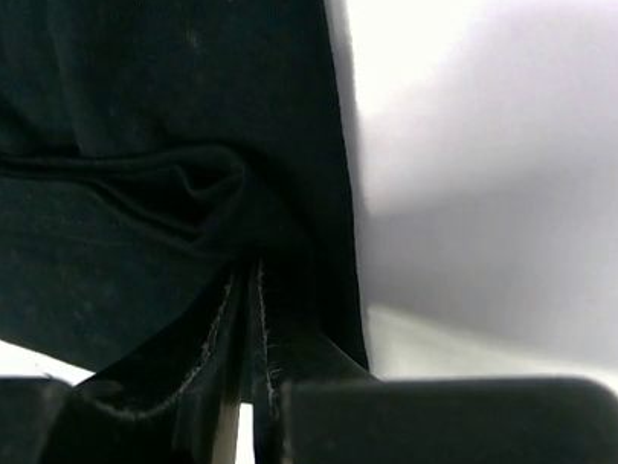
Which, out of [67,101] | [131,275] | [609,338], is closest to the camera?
[609,338]

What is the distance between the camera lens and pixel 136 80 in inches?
5.30

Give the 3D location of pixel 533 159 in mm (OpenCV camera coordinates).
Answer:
(39, -13, 107)

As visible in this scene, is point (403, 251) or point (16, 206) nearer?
point (403, 251)

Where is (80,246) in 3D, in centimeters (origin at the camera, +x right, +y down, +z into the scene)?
(-6.8, 0.4, 17.7)

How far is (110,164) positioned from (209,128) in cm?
3.5

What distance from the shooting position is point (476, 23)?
0.320 ft

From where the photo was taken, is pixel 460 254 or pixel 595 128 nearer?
pixel 595 128

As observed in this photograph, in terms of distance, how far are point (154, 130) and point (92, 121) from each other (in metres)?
0.017

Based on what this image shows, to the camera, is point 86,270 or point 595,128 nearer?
point 595,128

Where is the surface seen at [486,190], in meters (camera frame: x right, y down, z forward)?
(0.033, -0.008, 0.115)

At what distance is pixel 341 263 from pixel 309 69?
46mm

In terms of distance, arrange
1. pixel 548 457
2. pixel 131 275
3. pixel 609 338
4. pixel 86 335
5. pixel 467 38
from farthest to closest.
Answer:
pixel 86 335 > pixel 131 275 > pixel 609 338 > pixel 467 38 > pixel 548 457

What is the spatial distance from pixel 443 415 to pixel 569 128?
0.267 feet

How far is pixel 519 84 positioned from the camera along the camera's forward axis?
3.96 inches

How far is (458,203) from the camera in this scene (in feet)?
0.390

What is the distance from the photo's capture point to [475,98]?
0.105 meters

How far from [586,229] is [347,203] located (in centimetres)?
4.6

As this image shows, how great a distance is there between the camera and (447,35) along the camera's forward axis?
10.1 centimetres

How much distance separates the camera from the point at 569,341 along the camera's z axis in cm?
12.7

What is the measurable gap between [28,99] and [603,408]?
6.25 inches

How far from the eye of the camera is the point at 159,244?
0.160 m

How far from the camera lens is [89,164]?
0.513 ft
